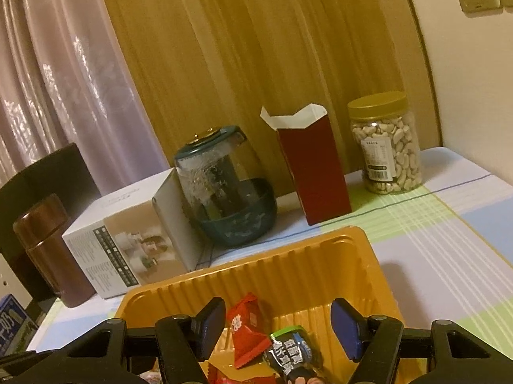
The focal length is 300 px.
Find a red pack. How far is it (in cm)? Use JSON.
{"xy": [245, 328], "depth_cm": 25.7}
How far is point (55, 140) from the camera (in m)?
1.148
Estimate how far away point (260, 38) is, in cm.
40.5
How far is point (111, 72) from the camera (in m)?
1.096
